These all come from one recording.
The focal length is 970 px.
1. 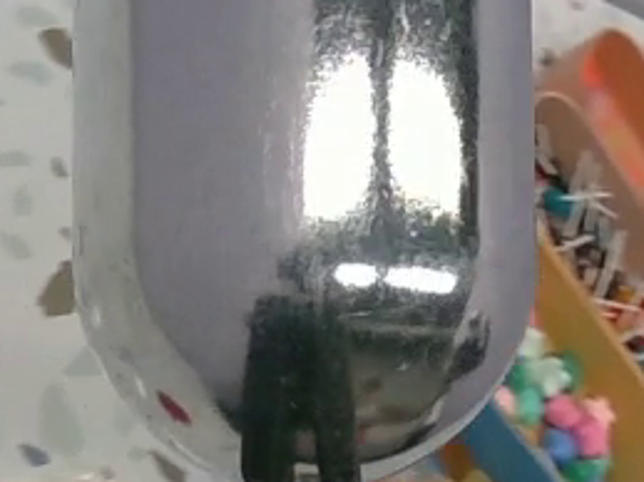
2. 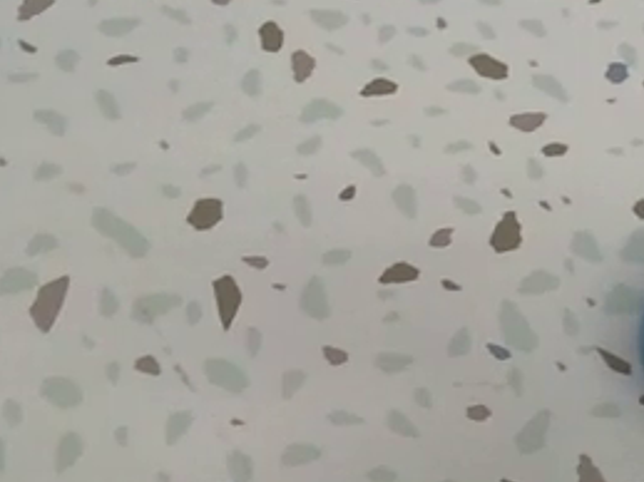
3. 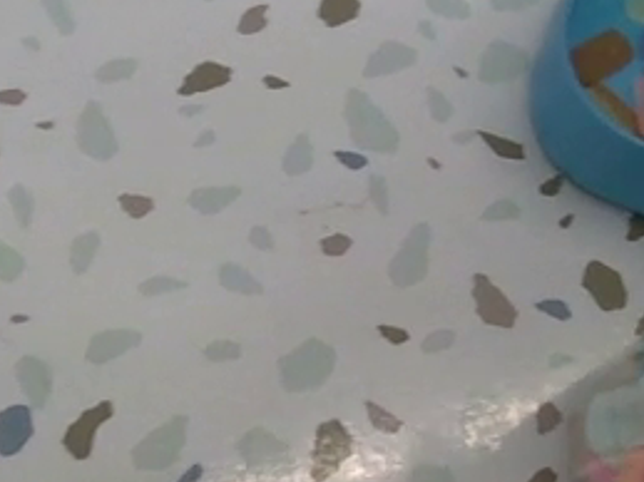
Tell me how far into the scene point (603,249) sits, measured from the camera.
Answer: 33.4 cm
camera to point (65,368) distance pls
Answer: 29.7 cm
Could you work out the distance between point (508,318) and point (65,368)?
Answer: 14.2 cm
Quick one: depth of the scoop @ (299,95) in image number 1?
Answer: 10.3 cm
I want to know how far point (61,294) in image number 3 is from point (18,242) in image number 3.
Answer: 2.2 cm
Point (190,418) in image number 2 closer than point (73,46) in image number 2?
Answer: yes
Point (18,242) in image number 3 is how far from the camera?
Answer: 31.1 cm
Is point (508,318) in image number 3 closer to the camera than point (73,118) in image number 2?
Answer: yes
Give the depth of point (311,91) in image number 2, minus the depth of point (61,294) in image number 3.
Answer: 18.7 cm
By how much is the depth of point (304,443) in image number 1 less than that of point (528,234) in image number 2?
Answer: 35.5 cm
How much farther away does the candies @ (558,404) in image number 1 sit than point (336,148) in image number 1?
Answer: 40.3 cm
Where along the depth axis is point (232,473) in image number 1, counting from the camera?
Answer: 11.4 cm
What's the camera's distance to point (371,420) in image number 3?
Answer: 30.0 cm
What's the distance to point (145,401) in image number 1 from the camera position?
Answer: 11.0 cm
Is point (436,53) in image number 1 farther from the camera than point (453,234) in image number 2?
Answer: no
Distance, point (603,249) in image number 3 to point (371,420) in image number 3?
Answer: 10.3 cm
